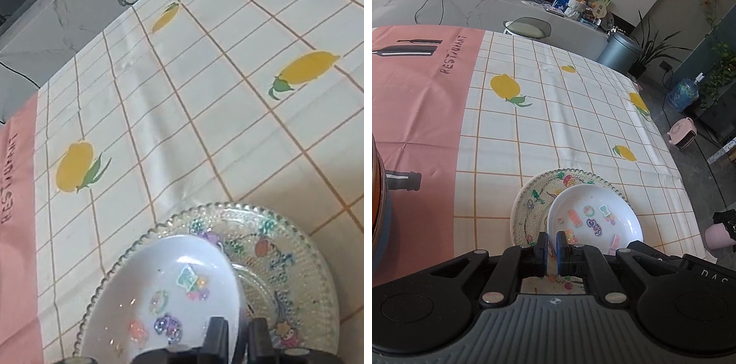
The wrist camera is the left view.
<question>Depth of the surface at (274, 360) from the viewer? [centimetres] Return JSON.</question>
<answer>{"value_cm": 10}</answer>
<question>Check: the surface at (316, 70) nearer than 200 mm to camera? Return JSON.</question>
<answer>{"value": false}</answer>
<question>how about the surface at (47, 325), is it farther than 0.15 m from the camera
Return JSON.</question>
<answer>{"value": true}</answer>
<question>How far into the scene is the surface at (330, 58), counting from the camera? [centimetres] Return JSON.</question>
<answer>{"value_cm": 27}</answer>
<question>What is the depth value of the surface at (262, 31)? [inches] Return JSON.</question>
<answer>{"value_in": 13}</answer>
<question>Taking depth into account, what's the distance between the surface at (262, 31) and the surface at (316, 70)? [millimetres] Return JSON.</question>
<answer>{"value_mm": 80}</answer>
